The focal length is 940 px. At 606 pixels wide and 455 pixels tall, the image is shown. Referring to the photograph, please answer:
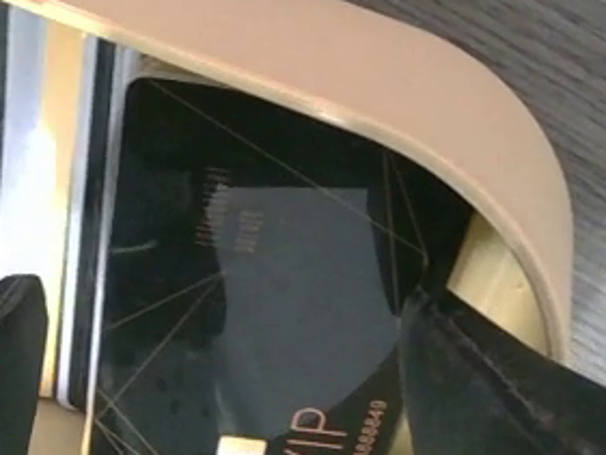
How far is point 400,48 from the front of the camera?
0.136 metres

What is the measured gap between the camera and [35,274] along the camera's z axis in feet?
0.531

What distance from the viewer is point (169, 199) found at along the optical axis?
139 millimetres

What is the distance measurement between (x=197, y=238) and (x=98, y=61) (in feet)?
0.103

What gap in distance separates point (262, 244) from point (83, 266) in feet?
0.120

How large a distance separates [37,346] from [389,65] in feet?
0.215

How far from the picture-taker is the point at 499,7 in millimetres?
145

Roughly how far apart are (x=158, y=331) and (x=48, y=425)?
0.043m

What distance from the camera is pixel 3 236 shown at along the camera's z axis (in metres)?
0.166

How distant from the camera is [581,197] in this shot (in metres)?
0.157

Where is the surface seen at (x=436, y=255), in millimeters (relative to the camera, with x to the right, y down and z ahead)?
(20, 4, 147)

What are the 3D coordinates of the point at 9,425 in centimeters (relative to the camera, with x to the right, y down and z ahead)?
(-3.9, 2.6, 12.2)

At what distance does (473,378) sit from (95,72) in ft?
0.248

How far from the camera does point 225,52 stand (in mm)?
117

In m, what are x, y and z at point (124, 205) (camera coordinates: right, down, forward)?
(-0.027, -0.003, 0.140)

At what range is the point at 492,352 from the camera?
0.111 meters

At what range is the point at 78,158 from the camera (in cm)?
15.1

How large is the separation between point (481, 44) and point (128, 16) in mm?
59
